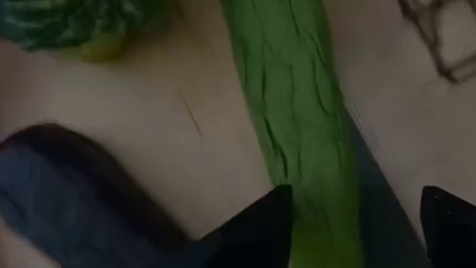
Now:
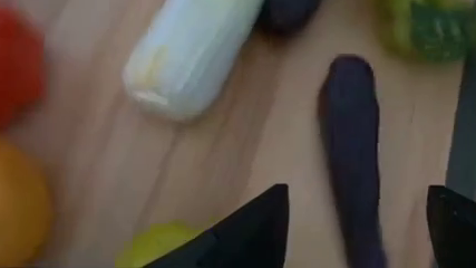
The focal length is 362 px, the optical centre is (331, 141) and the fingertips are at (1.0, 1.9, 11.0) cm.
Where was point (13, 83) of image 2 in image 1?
out of view
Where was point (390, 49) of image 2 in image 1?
[107, 59]
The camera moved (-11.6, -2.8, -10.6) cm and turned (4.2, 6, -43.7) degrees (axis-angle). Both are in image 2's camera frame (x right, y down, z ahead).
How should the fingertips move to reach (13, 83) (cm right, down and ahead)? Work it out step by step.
Same point in image 1: out of view, so can't triangulate
Depth ≈ 18.6 cm
Right of the camera ≈ -16.5 cm
Down from the camera ≈ -3.1 cm
From the fingertips = (right, down, depth) - fingertips = (-16.5, -3.1, 18.6) - (1.0, 1.9, 11.0) = (-17.5, -5.0, 7.6) cm
If I closed now, would that point be between the fingertips? no
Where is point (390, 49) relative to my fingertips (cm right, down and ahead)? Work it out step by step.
Same point in image 1: (107, 59)
Lens distortion: small
Corrected for the turn = (107, 59) rotated by (-4.2, -6, 43.7) degrees = (178, -69)
Parallax in x = 178 - 390 = -212 px
Pixels from centre = 178 - 331 = -153 px
Depth = (focal length · move right - pixels from centre · move ahead) / parallax = (362 · (-11.6) - (-153) · (-10.6)) / (-212) = (-4199.2 - 1621.8) / (-212) = -5821 / (-212) = 27.5 cm
Right of the camera = (x - centre x) · depth / focal length = (390 - 331) · 27.5 / 362 = 4.5 cm
Down from the camera = (y - centre y) · depth / focal length = (49 - 141) · 27.5 / 362 = -7.0 cm
From the fingertips = (right, down, depth) - fingertips = (4.5, -7.0, 27.5) - (1.0, 1.9, 11.0) = (3.5, -8.9, 16.5) cm
If I closed now, would that point be between the fingertips? no
